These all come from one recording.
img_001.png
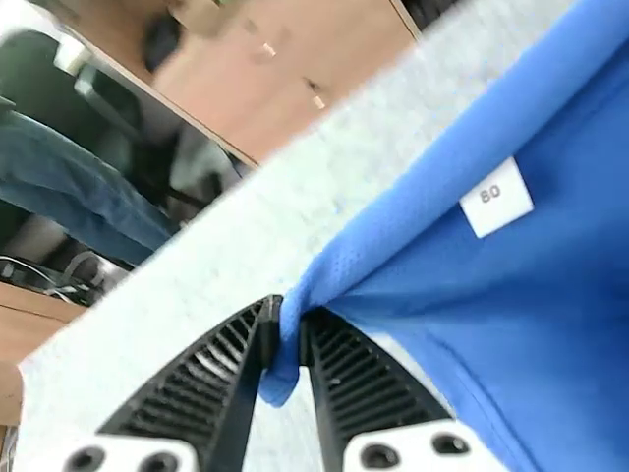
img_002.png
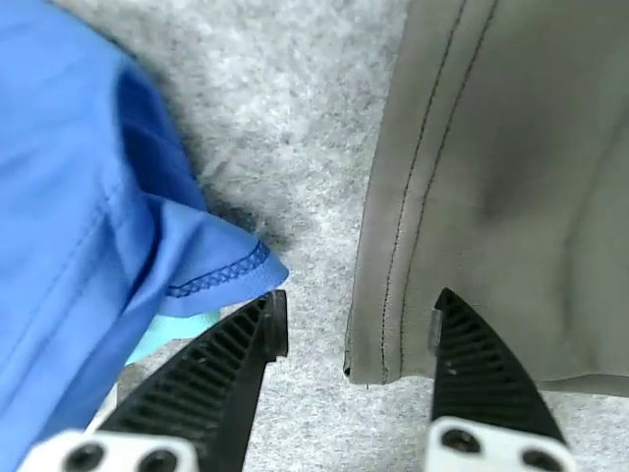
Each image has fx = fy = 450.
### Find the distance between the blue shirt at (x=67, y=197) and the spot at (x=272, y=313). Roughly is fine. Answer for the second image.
6 centimetres.

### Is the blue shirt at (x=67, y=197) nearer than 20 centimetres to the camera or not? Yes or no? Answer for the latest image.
Yes.

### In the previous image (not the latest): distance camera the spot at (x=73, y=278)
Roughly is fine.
190 centimetres.

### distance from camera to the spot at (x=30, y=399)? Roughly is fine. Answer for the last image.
11 centimetres.

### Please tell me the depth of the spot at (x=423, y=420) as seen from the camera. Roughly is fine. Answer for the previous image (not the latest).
8 centimetres.

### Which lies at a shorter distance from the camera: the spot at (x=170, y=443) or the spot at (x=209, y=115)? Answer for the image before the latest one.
The spot at (x=170, y=443).

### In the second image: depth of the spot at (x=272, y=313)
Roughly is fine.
12 centimetres.

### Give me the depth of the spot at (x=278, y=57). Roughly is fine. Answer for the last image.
13 centimetres.

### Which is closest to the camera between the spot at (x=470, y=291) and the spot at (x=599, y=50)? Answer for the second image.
The spot at (x=599, y=50).

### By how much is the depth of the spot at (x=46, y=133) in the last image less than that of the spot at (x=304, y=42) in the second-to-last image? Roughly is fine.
90 centimetres.

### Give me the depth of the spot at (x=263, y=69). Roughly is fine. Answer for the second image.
13 centimetres.

